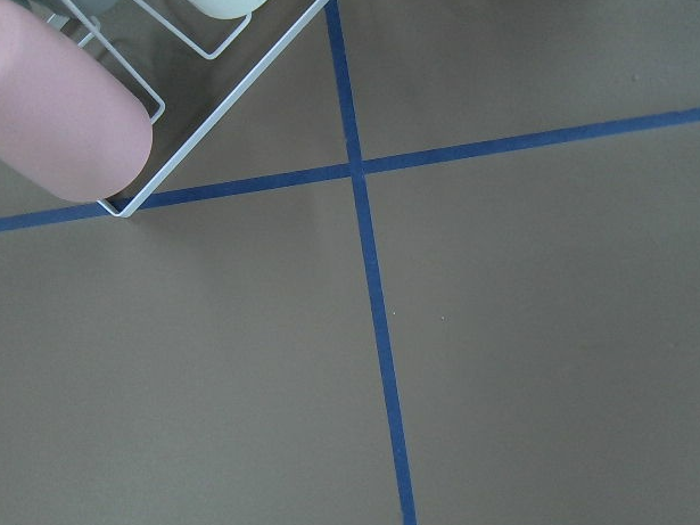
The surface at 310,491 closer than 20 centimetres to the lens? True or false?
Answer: false
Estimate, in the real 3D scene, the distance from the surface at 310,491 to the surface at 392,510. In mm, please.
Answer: 61 millimetres
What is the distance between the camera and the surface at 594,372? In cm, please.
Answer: 38.2 centimetres
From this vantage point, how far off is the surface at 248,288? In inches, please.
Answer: 15.2 inches
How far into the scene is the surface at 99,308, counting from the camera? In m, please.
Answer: 0.387 metres
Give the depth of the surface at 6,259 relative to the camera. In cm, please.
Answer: 38.7 centimetres
